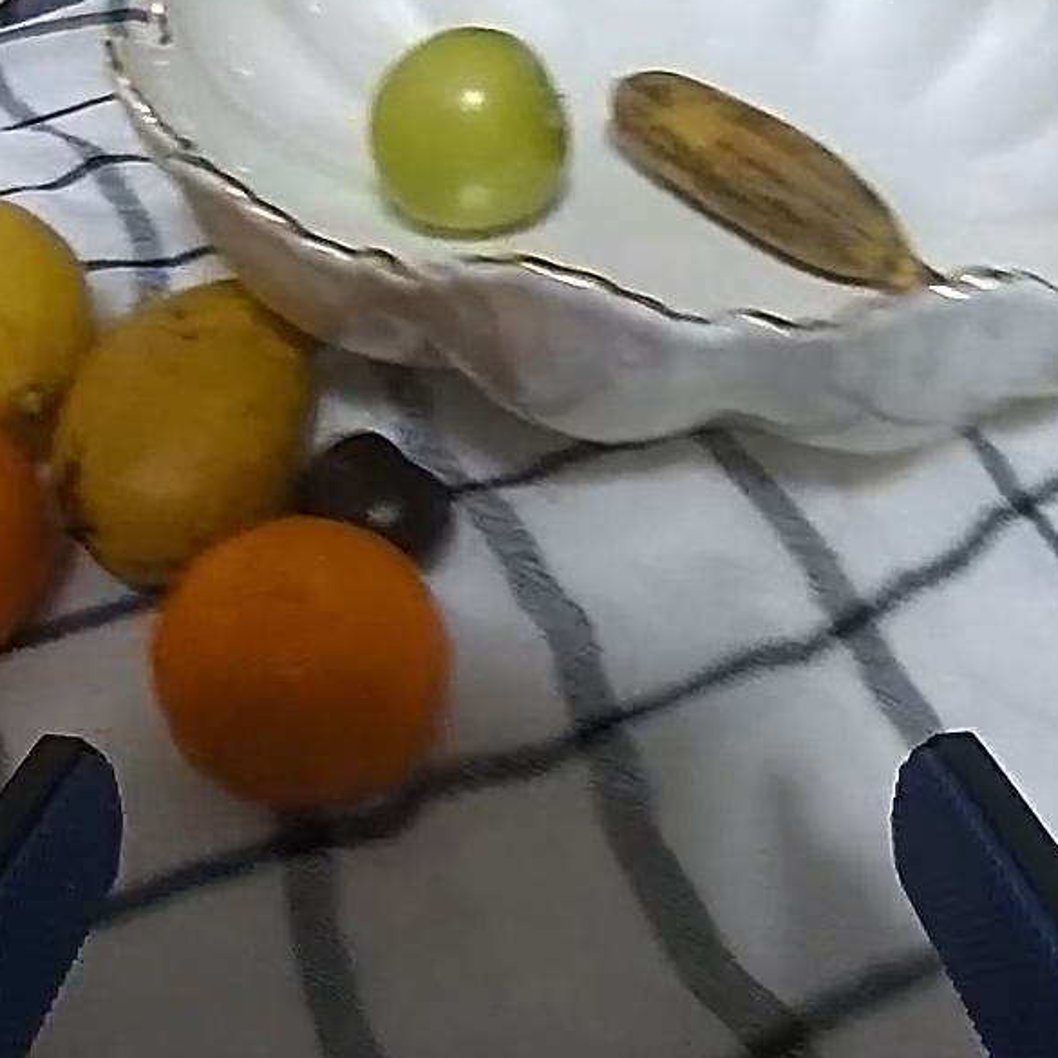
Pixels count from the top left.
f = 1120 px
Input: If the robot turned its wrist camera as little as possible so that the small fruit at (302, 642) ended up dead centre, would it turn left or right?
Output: left
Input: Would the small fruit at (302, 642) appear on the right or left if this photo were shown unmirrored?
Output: left
